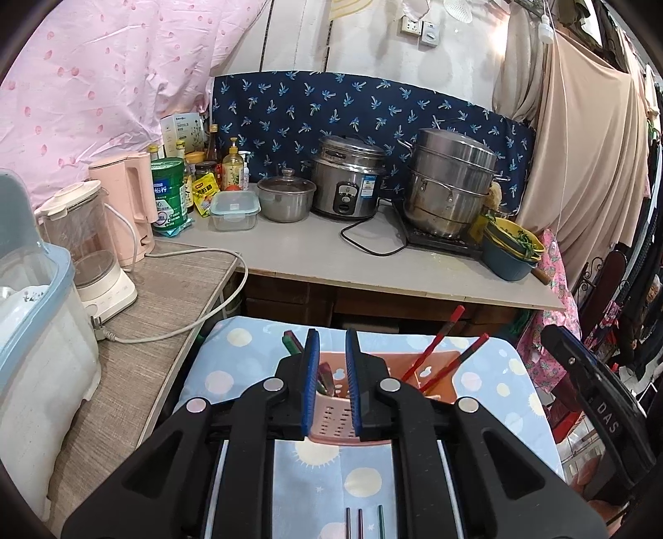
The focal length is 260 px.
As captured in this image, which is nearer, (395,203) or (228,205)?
(228,205)

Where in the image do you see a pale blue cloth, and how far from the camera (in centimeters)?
(514, 373), 41.5 centimeters

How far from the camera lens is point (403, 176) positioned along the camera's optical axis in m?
1.016

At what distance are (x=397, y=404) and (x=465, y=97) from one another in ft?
4.266

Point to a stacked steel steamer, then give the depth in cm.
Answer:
(450,183), 64.6 cm

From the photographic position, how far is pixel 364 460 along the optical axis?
0.280 metres

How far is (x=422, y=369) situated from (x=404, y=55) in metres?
1.183

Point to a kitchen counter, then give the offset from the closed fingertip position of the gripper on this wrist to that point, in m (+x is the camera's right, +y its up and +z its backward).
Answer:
[373,265], offset (0.104, 0.042, -0.511)

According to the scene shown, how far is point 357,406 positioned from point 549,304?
906 mm

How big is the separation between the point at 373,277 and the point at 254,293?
37.2cm

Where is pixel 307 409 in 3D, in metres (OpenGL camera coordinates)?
(-0.008, -0.045, -0.072)

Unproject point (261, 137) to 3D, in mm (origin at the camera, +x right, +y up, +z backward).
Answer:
(-304, 562, -959)

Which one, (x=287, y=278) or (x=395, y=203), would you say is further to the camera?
(x=395, y=203)

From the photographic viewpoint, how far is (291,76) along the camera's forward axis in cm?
78.5

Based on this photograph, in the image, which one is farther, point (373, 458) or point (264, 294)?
point (264, 294)

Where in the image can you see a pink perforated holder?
[346,415]

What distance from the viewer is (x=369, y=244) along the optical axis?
742 millimetres

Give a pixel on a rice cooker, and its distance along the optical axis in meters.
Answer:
[346,187], 0.759 meters

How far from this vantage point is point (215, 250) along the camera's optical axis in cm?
54.8

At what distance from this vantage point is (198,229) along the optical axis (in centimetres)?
67.4

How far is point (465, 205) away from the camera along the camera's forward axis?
67.5cm

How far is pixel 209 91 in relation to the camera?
78.7 centimetres
